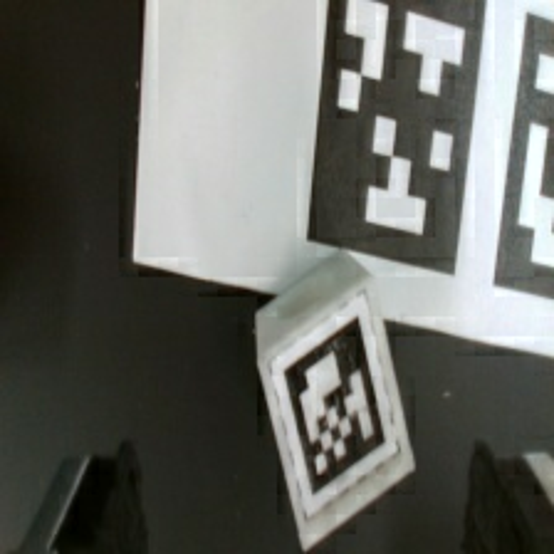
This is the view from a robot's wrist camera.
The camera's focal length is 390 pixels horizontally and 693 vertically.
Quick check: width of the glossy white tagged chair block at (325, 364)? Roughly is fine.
Approximately 3 cm
